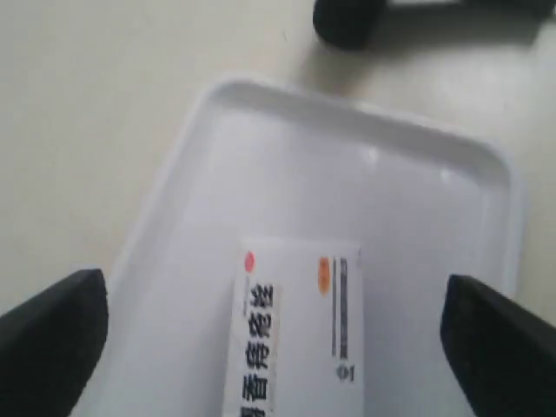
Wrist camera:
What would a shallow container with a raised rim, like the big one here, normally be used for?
holding or carrying items

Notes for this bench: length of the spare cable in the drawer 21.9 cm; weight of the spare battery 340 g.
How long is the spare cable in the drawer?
The spare cable in the drawer is 21.9 cm long.

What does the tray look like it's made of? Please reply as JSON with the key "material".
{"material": "plastic"}

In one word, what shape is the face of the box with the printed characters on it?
rectangular

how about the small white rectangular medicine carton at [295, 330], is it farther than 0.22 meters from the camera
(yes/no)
No

